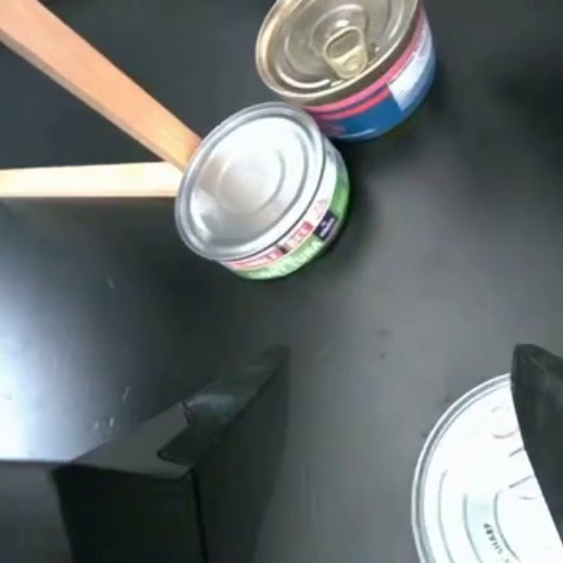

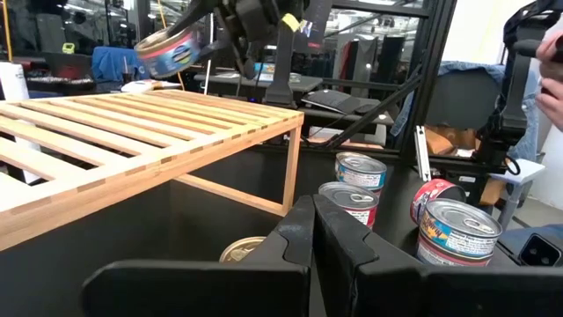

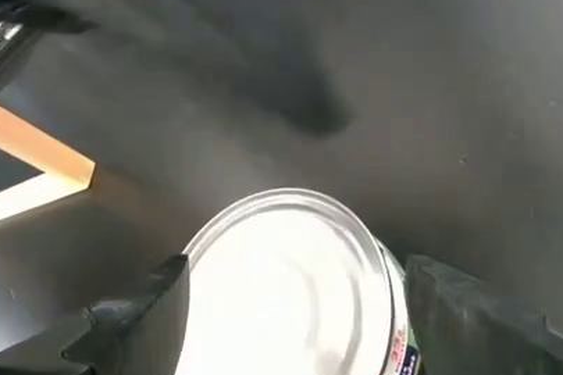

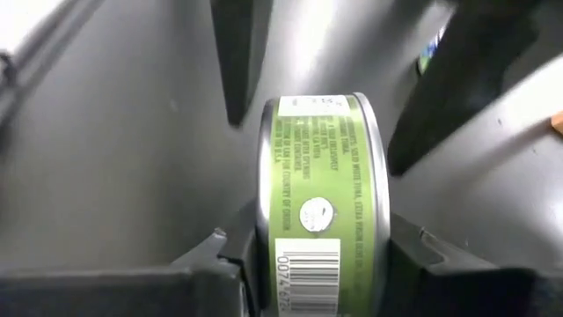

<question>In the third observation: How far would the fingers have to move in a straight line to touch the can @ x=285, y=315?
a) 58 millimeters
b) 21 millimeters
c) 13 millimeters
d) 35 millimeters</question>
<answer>d</answer>
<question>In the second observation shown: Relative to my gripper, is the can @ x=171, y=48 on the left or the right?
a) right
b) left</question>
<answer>b</answer>
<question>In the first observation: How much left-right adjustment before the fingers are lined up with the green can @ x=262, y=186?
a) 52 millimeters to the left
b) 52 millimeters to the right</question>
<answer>a</answer>
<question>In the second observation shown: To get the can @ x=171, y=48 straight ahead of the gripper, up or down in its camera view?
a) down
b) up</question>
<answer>b</answer>
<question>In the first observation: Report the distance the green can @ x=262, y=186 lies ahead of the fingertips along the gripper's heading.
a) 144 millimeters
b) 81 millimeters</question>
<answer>a</answer>
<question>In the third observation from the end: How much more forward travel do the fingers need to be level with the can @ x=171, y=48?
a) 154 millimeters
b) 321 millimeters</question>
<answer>b</answer>
